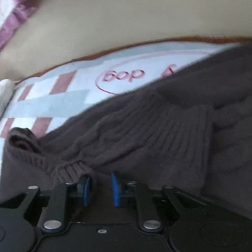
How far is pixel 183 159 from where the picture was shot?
0.140 metres

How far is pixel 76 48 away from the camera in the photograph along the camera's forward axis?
1.171 ft

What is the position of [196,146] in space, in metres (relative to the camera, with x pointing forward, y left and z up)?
(0.141, -0.063, -0.017)

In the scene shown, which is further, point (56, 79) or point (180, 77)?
point (56, 79)

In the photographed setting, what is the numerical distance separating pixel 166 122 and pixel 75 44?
0.299 metres

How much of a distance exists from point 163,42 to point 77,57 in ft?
0.730

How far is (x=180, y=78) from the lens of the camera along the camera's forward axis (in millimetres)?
190

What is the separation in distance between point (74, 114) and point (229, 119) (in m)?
0.228

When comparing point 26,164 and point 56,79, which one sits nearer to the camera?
point 26,164

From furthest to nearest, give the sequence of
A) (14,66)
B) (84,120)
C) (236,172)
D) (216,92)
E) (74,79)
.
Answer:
(14,66)
(74,79)
(84,120)
(216,92)
(236,172)

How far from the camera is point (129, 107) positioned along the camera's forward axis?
0.613 feet

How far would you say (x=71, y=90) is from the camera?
31.6 centimetres

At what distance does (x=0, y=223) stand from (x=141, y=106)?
0.540 feet

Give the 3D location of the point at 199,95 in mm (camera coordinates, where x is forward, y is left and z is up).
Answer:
(172, -82, 34)

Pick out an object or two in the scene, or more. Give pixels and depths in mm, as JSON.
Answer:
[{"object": "dark brown ribbed-knit sweater", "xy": [160, 128], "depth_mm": 164}]

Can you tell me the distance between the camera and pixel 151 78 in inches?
9.19

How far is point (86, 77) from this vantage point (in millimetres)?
315

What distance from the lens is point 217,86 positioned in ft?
0.542
